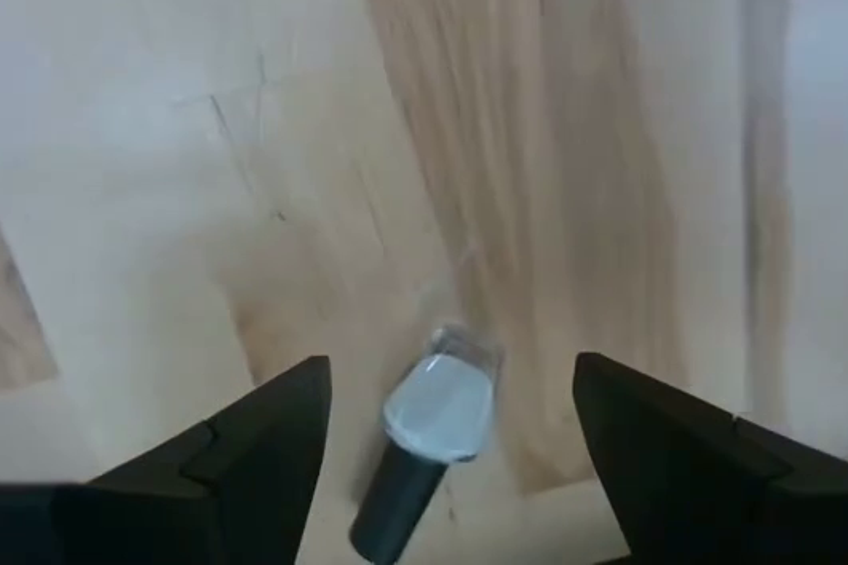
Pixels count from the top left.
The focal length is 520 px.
Question: Tell me whether the dark cap @ (400, 505) is left or right of the end effector.
Answer: Left.

Question: In the gripper's own frame, what's the up/down move from the current aim to the dark cap @ (400, 505)? [centimeters]
Answer: Down 4.6 centimetres.

Question: Let me know the depth of the dark cap @ (400, 505). [centimeters]
Answer: 13.6 centimetres.

